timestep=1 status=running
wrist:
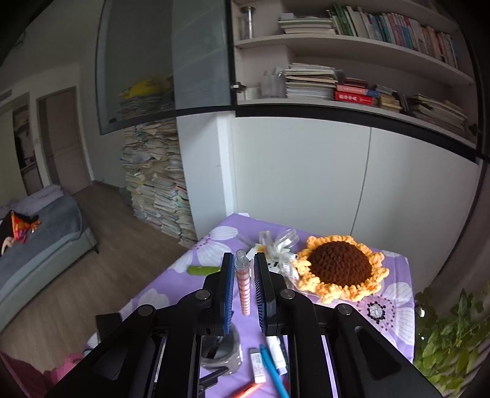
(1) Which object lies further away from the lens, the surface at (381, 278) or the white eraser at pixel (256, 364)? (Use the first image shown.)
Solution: surface at (381, 278)
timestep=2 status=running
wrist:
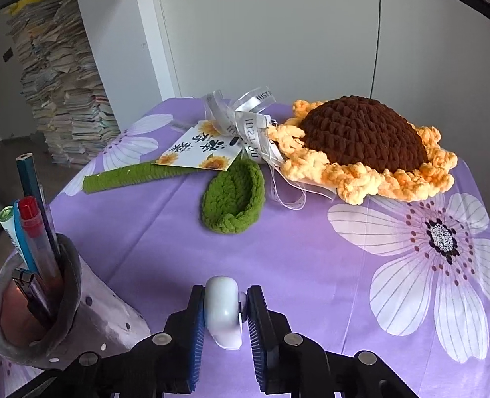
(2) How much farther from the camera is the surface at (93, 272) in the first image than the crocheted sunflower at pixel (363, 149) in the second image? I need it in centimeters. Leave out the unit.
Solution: 79.8
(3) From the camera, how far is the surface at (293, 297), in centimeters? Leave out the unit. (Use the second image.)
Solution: 17.3
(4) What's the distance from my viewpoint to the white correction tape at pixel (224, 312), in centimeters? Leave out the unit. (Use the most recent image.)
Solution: 10.3
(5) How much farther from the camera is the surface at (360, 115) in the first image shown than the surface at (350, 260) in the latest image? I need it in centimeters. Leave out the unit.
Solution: 29.0
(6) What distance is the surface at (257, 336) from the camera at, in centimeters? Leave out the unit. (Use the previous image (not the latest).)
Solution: 27.8
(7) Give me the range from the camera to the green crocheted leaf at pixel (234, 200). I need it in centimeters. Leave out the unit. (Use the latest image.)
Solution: 22.2
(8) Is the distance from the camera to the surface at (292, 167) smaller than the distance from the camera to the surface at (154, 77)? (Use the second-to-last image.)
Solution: No
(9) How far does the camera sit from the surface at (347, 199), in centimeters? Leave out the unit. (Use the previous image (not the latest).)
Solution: 61.7
